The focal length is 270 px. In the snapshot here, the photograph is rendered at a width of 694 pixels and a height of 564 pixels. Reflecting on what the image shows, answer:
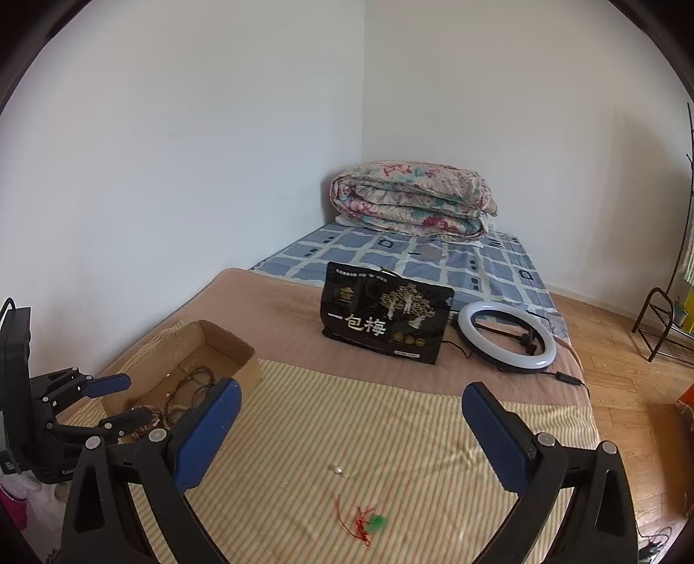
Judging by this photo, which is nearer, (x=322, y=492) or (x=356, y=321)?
(x=322, y=492)

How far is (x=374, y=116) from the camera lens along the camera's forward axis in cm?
131.8

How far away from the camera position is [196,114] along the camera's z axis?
0.460 meters

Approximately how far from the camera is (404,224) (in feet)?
3.729

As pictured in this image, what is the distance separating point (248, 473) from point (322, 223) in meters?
1.151

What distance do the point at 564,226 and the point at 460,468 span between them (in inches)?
63.64

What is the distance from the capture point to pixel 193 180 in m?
0.539

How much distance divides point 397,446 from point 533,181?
1573 millimetres

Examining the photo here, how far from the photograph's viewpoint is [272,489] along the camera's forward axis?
0.873 ft

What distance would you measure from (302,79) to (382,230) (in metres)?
0.760

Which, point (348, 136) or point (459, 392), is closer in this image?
point (459, 392)

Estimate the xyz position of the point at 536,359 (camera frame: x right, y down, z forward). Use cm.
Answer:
(36.9, 11.4, 42.1)

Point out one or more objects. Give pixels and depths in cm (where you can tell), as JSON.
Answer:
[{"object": "white ring light", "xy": [508, 336]}, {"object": "pendant", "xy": [375, 521], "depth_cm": 23.6}]

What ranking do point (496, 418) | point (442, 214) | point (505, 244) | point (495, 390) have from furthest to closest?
point (505, 244)
point (442, 214)
point (495, 390)
point (496, 418)

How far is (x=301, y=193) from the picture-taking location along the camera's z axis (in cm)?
102.6

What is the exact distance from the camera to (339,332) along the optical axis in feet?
1.700

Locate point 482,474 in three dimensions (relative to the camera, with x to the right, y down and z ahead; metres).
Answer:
(0.183, 0.238, 0.276)

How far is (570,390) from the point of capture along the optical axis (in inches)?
15.03
